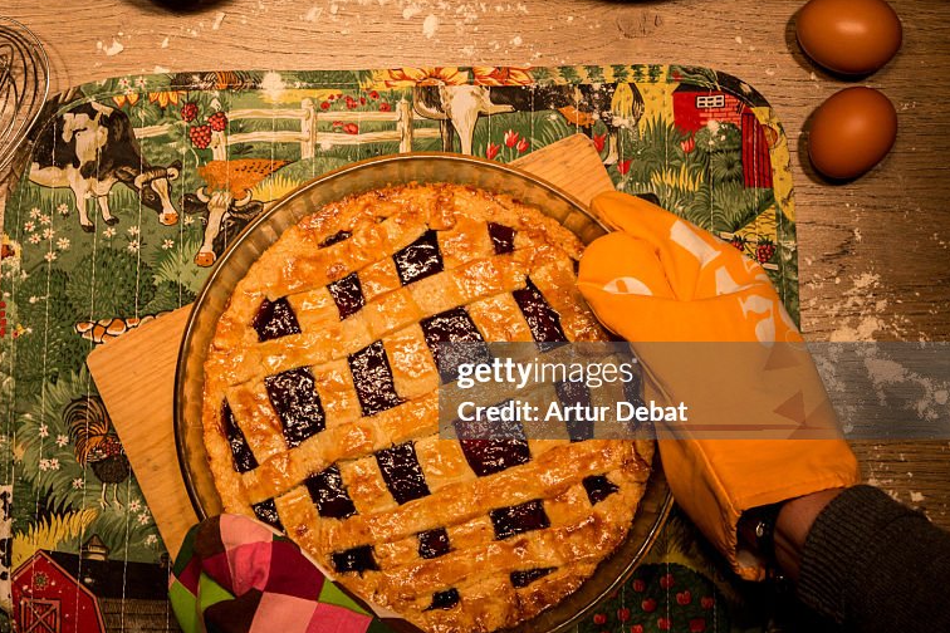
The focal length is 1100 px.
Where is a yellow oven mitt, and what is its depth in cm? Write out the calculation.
Location: (713, 379)
Endpoints: (613, 191), (763, 573)
Apparent size = sqrt((763 - 613)^2 + (573 - 191)^2) = 410 px
Real size: about 20.2 cm
Distance from the camera = focal length * real size / apparent size = 1100 * 20.2 / 410 = 54.2 cm
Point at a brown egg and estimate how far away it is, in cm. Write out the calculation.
Location: (848, 32)
Endpoints: (796, 24), (901, 39)
Apparent size = sqrt((901 - 796)^2 + (39 - 24)^2) = 106 px
Real size: about 5.8 cm
Distance from the camera = focal length * real size / apparent size = 1100 * 5.8 / 106 = 60.2 cm
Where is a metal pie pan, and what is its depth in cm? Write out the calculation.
Location: (341, 191)
Endpoints: (270, 206), (606, 597)
Apparent size = sqrt((606 - 270)^2 + (597 - 206)^2) = 516 px
Real size: about 26.1 cm
Distance from the camera = focal length * real size / apparent size = 1100 * 26.1 / 516 = 55.6 cm
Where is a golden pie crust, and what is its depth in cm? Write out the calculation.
Location: (376, 408)
Endpoints: (311, 215), (523, 621)
Apparent size = sqrt((523 - 311)^2 + (621 - 215)^2) = 458 px
Real size: about 22.7 cm
Distance from the camera = focal length * real size / apparent size = 1100 * 22.7 / 458 = 54.5 cm
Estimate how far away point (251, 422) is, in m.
0.55
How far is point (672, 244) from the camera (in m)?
0.56
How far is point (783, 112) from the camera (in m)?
0.63
